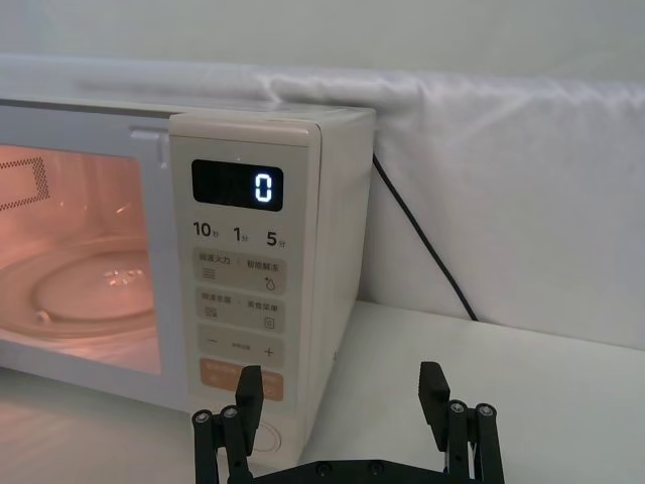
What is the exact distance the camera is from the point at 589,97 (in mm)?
402

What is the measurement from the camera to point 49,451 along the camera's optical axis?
11.94 inches

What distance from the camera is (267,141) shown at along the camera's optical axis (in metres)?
0.203

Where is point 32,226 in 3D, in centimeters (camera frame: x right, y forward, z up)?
(-38.6, 51.9, 2.9)

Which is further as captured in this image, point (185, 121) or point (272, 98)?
point (272, 98)

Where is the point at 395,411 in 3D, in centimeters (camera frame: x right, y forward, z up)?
(6.5, 36.8, -15.2)

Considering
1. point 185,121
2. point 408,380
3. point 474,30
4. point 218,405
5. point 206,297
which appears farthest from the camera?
point 474,30

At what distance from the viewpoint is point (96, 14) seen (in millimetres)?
625

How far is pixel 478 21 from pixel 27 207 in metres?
0.629

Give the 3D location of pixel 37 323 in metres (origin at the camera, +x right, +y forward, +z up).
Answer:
(-0.271, 0.370, -0.071)

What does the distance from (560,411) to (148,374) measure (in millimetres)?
372

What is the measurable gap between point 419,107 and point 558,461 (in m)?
0.368

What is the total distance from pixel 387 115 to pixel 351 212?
0.166m

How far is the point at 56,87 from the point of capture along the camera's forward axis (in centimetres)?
56.5

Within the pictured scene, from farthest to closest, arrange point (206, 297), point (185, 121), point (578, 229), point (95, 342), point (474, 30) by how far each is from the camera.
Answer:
point (474, 30)
point (578, 229)
point (95, 342)
point (206, 297)
point (185, 121)

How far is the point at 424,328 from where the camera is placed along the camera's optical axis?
19.94 inches

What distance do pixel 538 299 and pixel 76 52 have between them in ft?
2.638

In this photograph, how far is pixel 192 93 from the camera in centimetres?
51.2

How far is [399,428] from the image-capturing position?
1.149ft

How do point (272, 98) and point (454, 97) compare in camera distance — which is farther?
point (272, 98)

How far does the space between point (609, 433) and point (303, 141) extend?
0.382 m

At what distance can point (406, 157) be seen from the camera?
0.474 metres
